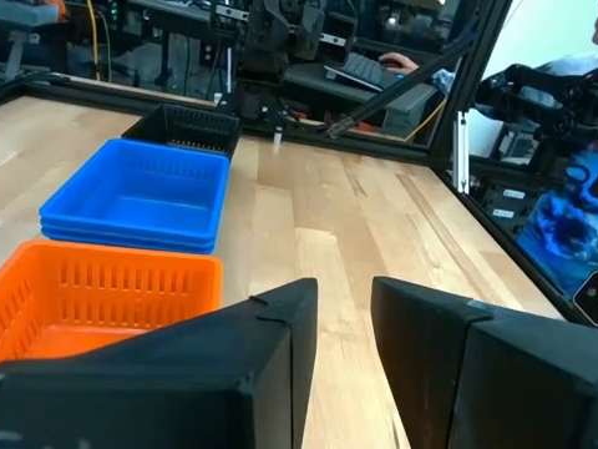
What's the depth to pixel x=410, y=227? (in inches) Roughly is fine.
22

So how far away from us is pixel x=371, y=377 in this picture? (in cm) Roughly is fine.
32

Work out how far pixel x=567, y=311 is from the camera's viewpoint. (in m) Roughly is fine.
0.43

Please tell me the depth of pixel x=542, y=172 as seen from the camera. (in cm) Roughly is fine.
72

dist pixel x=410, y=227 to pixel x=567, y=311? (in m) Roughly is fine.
0.21

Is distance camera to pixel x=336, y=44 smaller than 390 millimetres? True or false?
False

